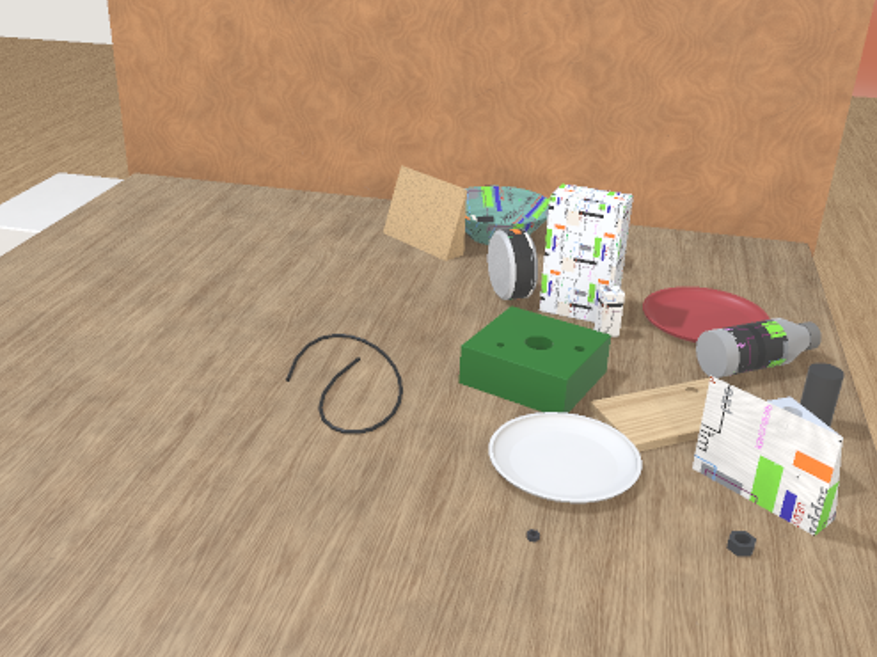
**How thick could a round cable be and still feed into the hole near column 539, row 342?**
approximately 3 centimetres

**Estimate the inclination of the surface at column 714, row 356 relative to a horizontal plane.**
approximately 90°

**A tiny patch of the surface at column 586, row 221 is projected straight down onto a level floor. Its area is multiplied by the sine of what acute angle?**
approximately 0°

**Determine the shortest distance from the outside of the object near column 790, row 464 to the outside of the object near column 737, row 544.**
approximately 5 centimetres

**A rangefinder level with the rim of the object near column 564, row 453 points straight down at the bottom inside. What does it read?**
approximately 1 centimetre

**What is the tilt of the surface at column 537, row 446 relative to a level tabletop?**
approximately 0°

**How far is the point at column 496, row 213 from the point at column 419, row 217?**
approximately 14 centimetres

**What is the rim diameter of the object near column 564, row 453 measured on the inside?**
approximately 13 centimetres

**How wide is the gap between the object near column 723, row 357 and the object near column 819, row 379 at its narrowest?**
approximately 7 centimetres

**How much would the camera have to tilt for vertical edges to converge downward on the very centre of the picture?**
approximately 62°

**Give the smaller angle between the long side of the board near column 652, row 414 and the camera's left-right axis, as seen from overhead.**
approximately 22°

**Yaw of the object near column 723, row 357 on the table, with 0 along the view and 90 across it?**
approximately 66°

